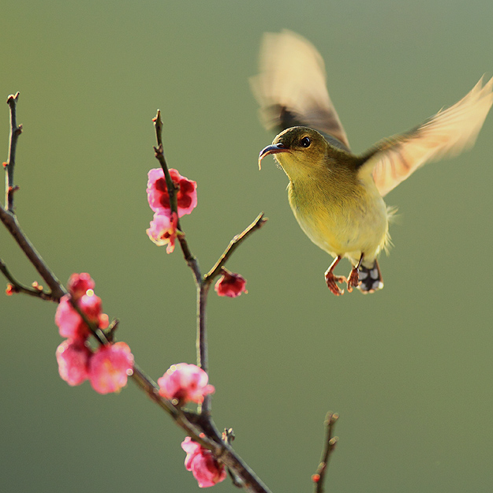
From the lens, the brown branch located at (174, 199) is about 288 mm away.
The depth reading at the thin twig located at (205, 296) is 294 mm.
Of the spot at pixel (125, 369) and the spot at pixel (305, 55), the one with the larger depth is the spot at pixel (305, 55).
